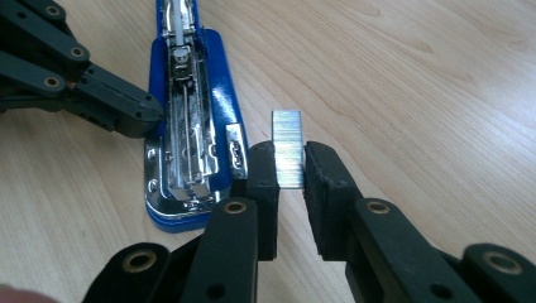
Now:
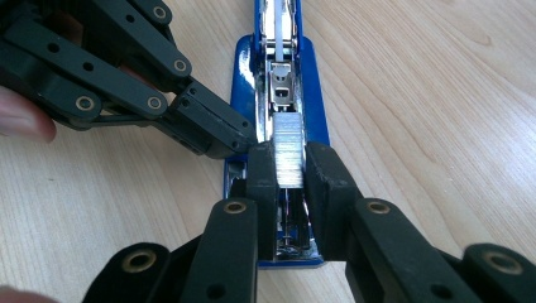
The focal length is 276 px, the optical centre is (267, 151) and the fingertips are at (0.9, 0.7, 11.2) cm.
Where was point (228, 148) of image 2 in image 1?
[133, 119]
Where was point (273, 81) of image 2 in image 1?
[175, 62]
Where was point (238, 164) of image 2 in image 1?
[154, 139]
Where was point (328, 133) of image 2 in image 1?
[238, 104]
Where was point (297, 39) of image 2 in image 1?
[194, 26]
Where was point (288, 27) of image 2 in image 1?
[187, 18]
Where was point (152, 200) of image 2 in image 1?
[82, 188]
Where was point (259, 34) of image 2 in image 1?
[161, 28]
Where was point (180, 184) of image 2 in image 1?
[108, 170]
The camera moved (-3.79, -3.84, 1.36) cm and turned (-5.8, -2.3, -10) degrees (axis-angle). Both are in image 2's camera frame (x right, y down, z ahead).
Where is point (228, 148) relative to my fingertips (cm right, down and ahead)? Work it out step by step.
Match in image 1: (133, 119)
Lens distortion: small
With the camera's turn undone = (133, 119) rotated by (5.8, 2.3, 10) degrees = (154, 69)
Shift in y = 69 - 148 = -79 px
Pixels from centre = 69 - 151 = -82 px
Depth = (focal length · move down - pixels from centre · move ahead) / shift = (276 · (-3.84) - (-82) · 1.36) / (-79) = (-1059.84 - (-111.52)) / (-79) = -948.32 / (-79) = 12.0 cm
Right of the camera = (x - centre x) · depth / focal length = (228 - 267) · 12.0 / 276 = -1.7 cm
Down from the camera = (y - centre y) · depth / focal length = (148 - 151) · 12.0 / 276 = -0.1 cm
From the fingertips = (right, down, depth) - fingertips = (-1.7, -0.1, 12.0) - (0.9, 0.7, 11.2) = (-2.6, -0.8, 0.8) cm
Between the fingers? maybe
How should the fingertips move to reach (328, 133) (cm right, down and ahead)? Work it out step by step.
Match in image 1: (238, 104)
Lens distortion: small
With the camera's turn undone = (238, 104) rotated by (5.8, 2.3, 10) degrees = (260, 71)
Shift in x = 260 - 328 = -68 px
Pixels from centre = 260 - 267 = -7 px
Depth = (focal length · move right - pixels from centre · move ahead) / shift = (276 · (-3.79) - (-7) · 1.36) / (-68) = (-1046.04 - (-9.52)) / (-68) = -1036.52 / (-68) = 15.2 cm
Right of the camera = (x - centre x) · depth / focal length = (328 - 267) · 15.2 / 276 = 3.4 cm
Down from the camera = (y - centre y) · depth / focal length = (133 - 151) · 15.2 / 276 = -1.0 cm
From the fingertips = (right, down, depth) - fingertips = (3.4, -1.0, 15.2) - (0.9, 0.7, 11.2) = (2.5, -1.7, 4.0) cm
Between the fingers? no
